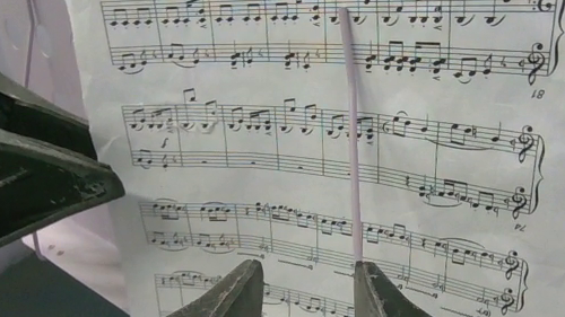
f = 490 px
Where is the page seen at (493, 25) left-right relative to the gripper fingers, and how far? No need to be exact. right: 6 centimeters
Along the approach vector, what's the offset from the TCP to the page seen at (493, 25)? No need to be exact. 5 centimeters
